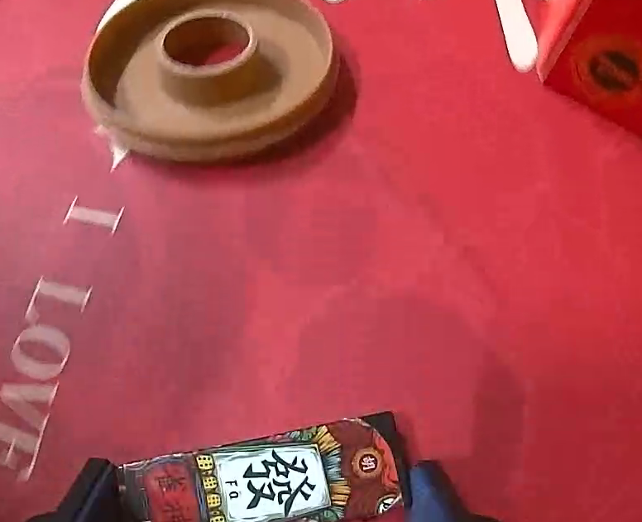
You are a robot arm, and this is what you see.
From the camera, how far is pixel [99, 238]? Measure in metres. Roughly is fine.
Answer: About 0.14 metres.
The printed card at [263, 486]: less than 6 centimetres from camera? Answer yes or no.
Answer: No.
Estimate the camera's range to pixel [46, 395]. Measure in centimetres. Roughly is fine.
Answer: About 12 centimetres.
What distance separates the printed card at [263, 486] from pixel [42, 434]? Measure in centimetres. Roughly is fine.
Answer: About 6 centimetres.
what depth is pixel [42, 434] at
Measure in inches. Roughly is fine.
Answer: About 5 inches.
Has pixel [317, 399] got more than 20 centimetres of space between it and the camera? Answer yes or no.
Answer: No.
